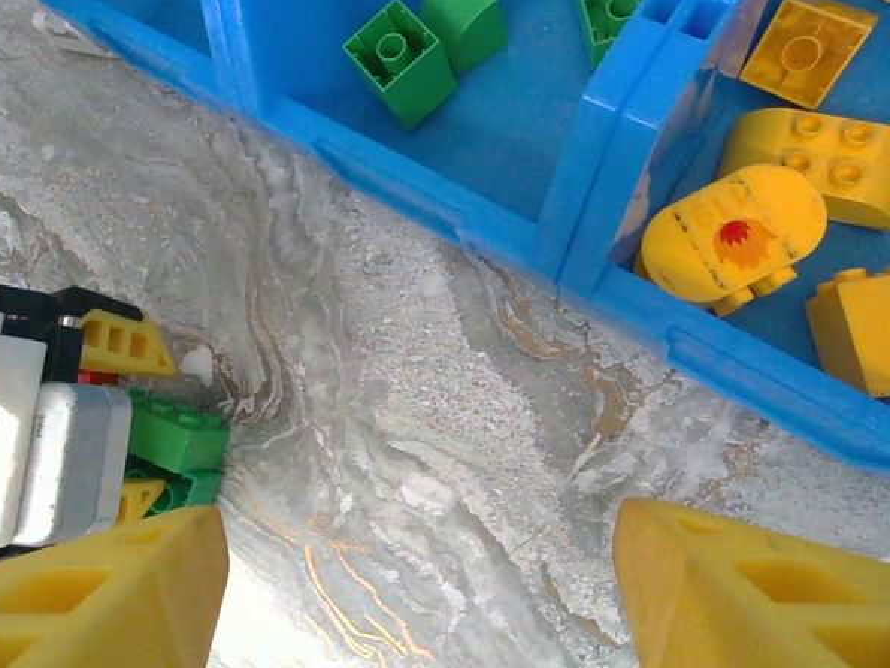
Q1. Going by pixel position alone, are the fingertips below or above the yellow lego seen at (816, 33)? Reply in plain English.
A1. In the photo, the fingertips are below the yellow lego seen at (816, 33).

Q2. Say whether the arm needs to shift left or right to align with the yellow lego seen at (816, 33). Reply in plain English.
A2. Pretty sure it's right.

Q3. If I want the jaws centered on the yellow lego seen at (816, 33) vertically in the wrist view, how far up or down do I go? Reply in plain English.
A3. 73 millimetres up in the tool frame.

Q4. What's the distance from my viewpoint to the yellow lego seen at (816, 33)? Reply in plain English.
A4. It's roughly 222 millimetres from the lens.

